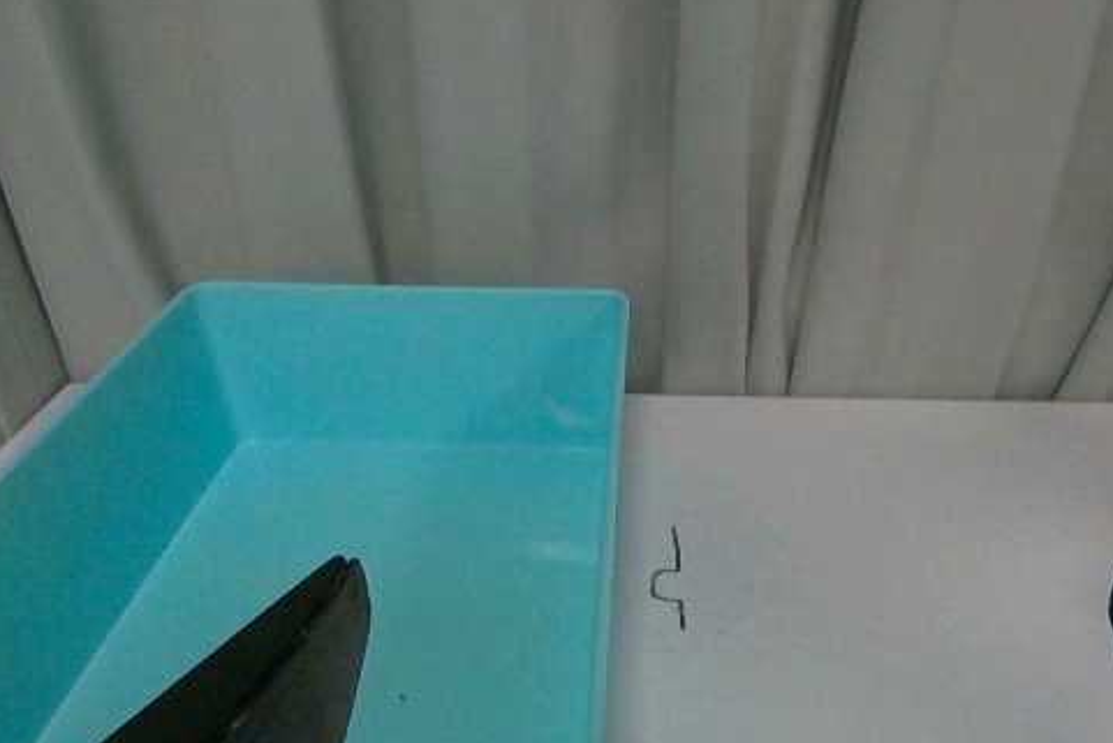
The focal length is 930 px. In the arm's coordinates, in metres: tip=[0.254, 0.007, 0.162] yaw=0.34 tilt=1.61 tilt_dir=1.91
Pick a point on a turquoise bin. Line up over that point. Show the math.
Turquoise bin: pixel (276, 565)
Spot straight below the gripper: below the image
Gap right in the image ≈ -0.184 m
Gap up in the image ≈ 0.286 m
Image right, in the arm's axes = (cos(yaw), sin(yaw)) = (cos(0.34), sin(0.34)) = (0.943, 0.333)
Image up, in the arm's axes = (-sin(yaw), cos(yaw)) = (-0.333, 0.943)
Move = gap right × image right + gap up × image up = -0.184 × (0.943, 0.333) + 0.286 × (-0.333, 0.943) = (-0.269, 0.208) m
New position = tip + move = (0.254, 0.007) + (-0.269, 0.208) = (-0.015, 0.215) m
Distance to move = √((-0.269)² + 0.208²) = 0.340 m
Lined up already (within 0.02 m)? 0.340 ≥ 0.02, so no
